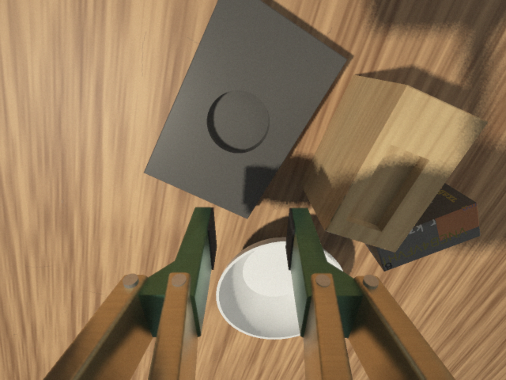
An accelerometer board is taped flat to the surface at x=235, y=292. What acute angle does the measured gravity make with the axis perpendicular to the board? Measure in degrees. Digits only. 48
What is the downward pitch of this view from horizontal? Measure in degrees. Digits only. 64
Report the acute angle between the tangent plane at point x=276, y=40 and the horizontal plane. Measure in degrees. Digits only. 0
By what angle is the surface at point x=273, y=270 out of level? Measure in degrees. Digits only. 0
